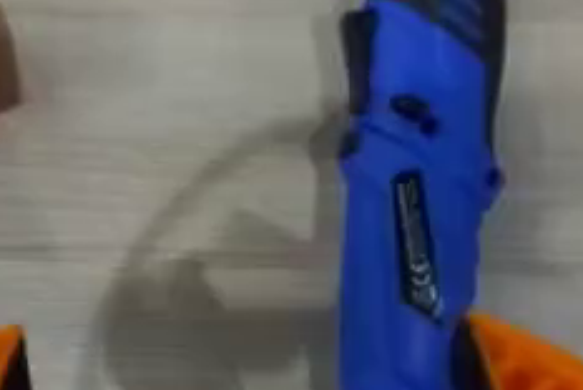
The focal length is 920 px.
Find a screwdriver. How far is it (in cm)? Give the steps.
Pixel: (415, 162)
Edge pixels: (342, 176), (498, 179)
Apparent span = √((498 − 342)² + (179 − 176)²) = 156 px
Actual span ≈ 5.3 cm
Depth = focal length × actual span / apparent span = 920 × 5.3 / 156 = 31.3 cm
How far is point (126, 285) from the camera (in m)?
0.352
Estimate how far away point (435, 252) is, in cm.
30.1
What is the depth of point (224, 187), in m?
0.346
